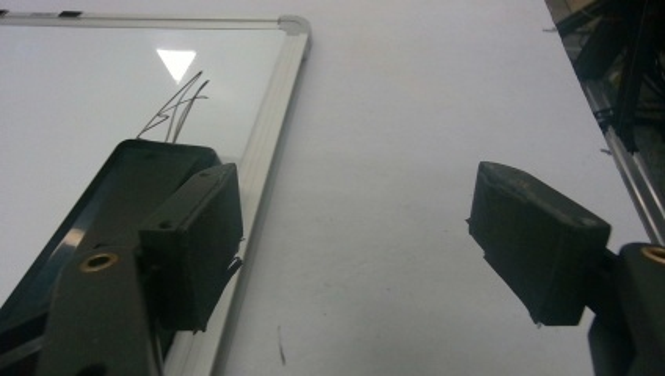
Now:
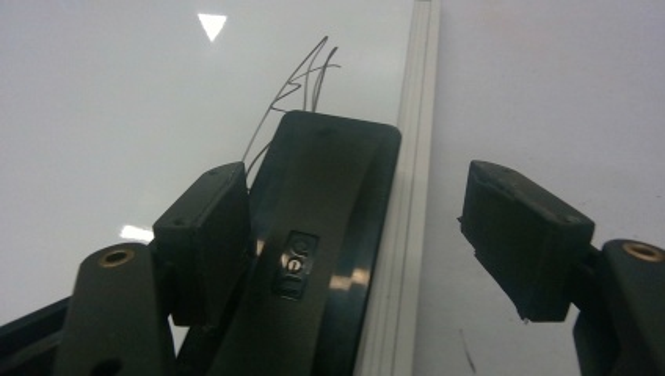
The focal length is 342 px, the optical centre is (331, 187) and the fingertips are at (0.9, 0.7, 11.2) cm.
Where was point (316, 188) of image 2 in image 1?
[129, 206]
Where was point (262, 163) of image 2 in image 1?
[87, 188]
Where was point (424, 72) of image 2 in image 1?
[277, 99]
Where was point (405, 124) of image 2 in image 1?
[252, 145]
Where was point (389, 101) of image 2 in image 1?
[244, 126]
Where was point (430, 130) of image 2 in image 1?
[273, 149]
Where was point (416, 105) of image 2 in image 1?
[265, 129]
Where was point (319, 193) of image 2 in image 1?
[130, 210]
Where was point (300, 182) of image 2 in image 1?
[116, 202]
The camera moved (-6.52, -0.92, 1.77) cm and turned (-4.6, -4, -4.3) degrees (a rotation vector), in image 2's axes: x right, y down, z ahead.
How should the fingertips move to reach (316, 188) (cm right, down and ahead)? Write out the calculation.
Same point in image 1: (129, 206)
Lens distortion: small
Without the rotation = (129, 206) rotated by (4.6, 4, 4.3) degrees = (160, 165)
Shift in x = 160 - 316 = -156 px
Pixels from centre = 160 - 331 = -171 px
Depth = (focal length * move right - pixels from centre * move ahead) / shift = (342 * (-6.52) - (-171) * 1.77) / (-156) = (-2229.84 - (-302.67)) / (-156) = -1927.17 / (-156) = 12.4 cm
Right of the camera = (x - centre x) * depth / focal length = (316 - 331) * 12.4 / 342 = -0.5 cm
Down from the camera = (y - centre y) * depth / focal length = (188 - 187) * 12.4 / 342 = 0.0 cm
From the fingertips = (right, down, depth) - fingertips = (-0.5, 0.0, 12.4) - (0.9, 0.7, 11.2) = (-1.4, -0.7, 1.2) cm
Between the fingers? maybe
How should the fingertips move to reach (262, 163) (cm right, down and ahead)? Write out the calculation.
Same point in image 1: (87, 188)
Lens distortion: small
Without the rotation = (87, 188) rotated by (4.6, 4, 4.3) degrees = (122, 144)
Shift in x = 122 - 262 = -140 px
Pixels from centre = 122 - 331 = -209 px
Depth = (focal length * move right - pixels from centre * move ahead) / shift = (342 * (-6.52) - (-209) * 1.77) / (-140) = (-2229.84 - (-369.93)) / (-140) = -1859.91 / (-140) = 13.3 cm
Right of the camera = (x - centre x) * depth / focal length = (262 - 331) * 13.3 / 342 = -2.7 cm
Down from the camera = (y - centre y) * depth / focal length = (163 - 187) * 13.3 / 342 = -0.9 cm
From the fingertips = (right, down, depth) - fingertips = (-2.7, -0.9, 13.3) - (0.9, 0.7, 11.2) = (-3.6, -1.6, 2.1) cm
Between the fingers? no
